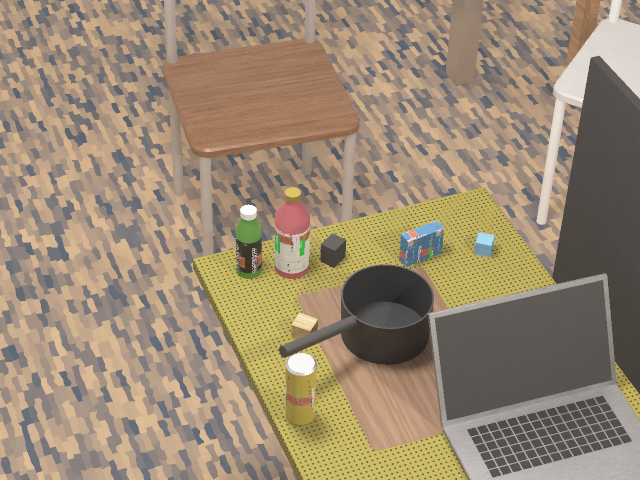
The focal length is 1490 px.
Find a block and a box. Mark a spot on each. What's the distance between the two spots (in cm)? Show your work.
Block: at (303, 326), depth ~ 273.3 cm
Box: at (421, 243), depth ~ 288.7 cm
Gap across the image ~ 27.4 cm
Depth gap = 288.7 - 273.3 = 15.4 cm
Distance = sqrt(gap across the image**2 + depth gap**2) = sqrt(27.4**2 + 15.4**2) = 31.4 cm
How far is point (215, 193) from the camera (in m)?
4.264
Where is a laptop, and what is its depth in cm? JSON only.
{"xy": [535, 386], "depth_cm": 262.2}
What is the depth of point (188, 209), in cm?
420.9
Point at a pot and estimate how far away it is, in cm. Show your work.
Location: (380, 308)
Edges: (354, 354), (360, 269)
Apparent span = sqrt((360 - 354)**2 + (354 - 269)**2) = 85 px
Real span ~ 16.2 cm
Distance from the camera = focal length * real span / apparent span = 1490 * 16.2 / 85 = 284.0 cm
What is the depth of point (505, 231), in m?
2.995
